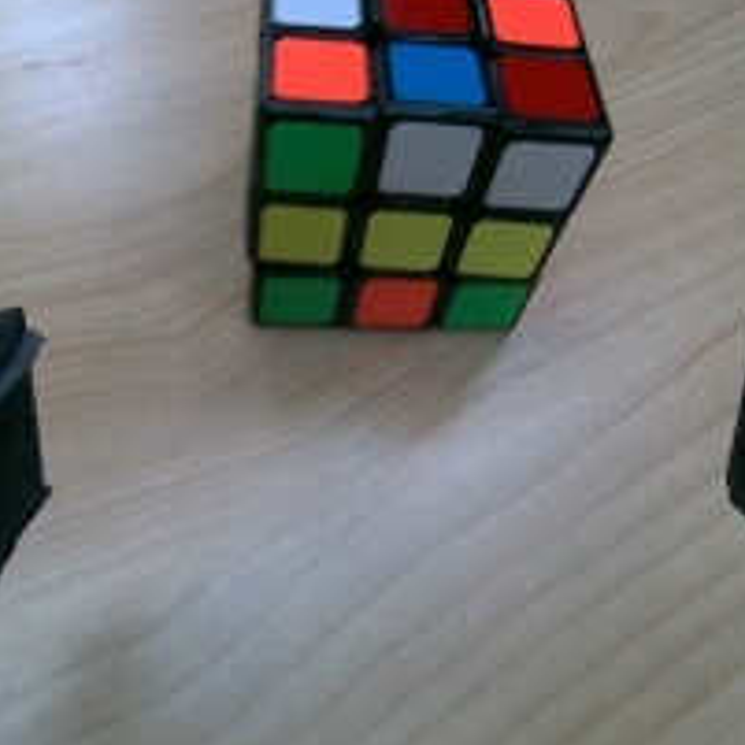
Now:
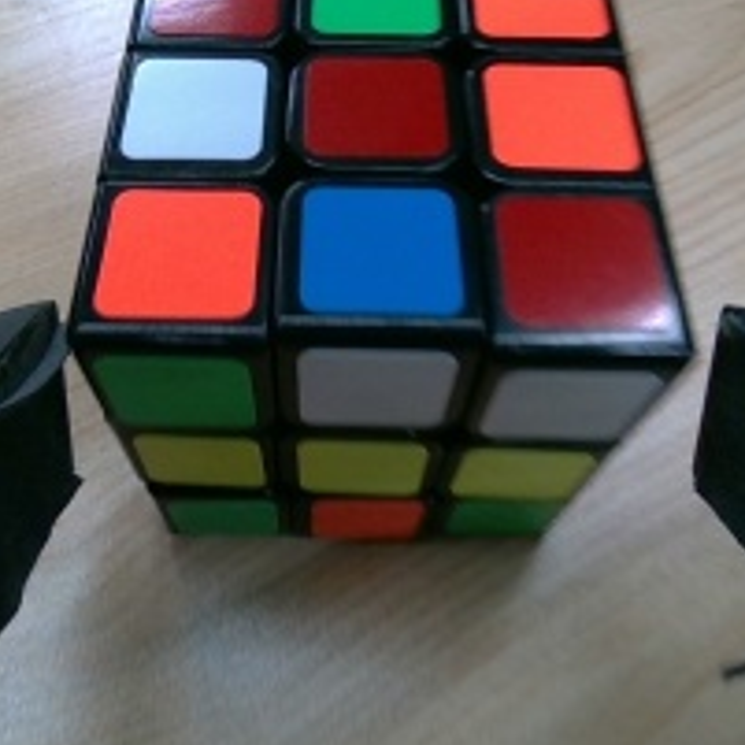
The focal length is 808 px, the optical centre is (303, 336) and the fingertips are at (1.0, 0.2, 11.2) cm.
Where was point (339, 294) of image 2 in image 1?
[412, 97]
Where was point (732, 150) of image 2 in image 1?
[632, 108]
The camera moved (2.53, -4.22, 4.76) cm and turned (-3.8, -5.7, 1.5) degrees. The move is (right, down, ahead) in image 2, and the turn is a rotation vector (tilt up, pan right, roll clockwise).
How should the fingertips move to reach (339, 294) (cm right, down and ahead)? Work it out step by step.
In image 1: (412, 97)
Lens distortion: small
With the camera's turn undone = (412, 97) rotated by (3.8, 5.7, -1.5) degrees = (491, 28)
Parallax in y = 28 − 294 = -266 px
Pixels from centre = 28 − 336 = -308 px
Depth = (focal length × move down − pixels from centre × move ahead) / parallax = (808 × (-4.22) − (-308) × 4.76) / (-266) = (-3409.76 − (-1466.08)) / (-266) = -1943.68 / (-266) = 7.3 cm
Right of the camera = (x − centre x) × depth / focal length = (339 − 303) × 7.3 / 808 = 0.3 cm
Down from the camera = (y − centre y) × depth / focal length = (294 − 336) × 7.3 / 808 = -0.4 cm
From the fingertips = (right, down, depth) − fingertips = (0.3, -0.4, 7.3) − (1.0, 0.2, 11.2) = (-0.7, -0.6, -3.9) cm
Is that point where the fingertips would close? maybe
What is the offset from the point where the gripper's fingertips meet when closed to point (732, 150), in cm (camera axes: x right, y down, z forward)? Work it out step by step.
In image 1: (632, 108)
Lens distortion: small
With the camera's turn undone = (632, 108) rotated by (3.8, 5.7, -1.5) degrees = (731, 26)
Parallax in y = 26 − 150 = -124 px
Pixels from centre = 26 − 336 = -310 px
Depth = (focal length × move down − pixels from centre × move ahead) / parallax = (808 × (-4.22) − (-310) × 4.76) / (-124) = (-3409.76 − (-1475.6)) / (-124) = -1934.16 / (-124) = 15.6 cm
Right of the camera = (x − centre x) × depth / focal length = (732 − 303) × 15.6 / 808 = 8.3 cm
Down from the camera = (y − centre y) × depth / focal length = (150 − 336) × 15.6 / 808 = -3.6 cm
From the fingertips = (right, down, depth) − fingertips = (8.3, -3.6, 15.6) − (1.0, 0.2, 11.2) = (7.3, -3.8, 4.4) cm
Is that point where the fingertips would close? no
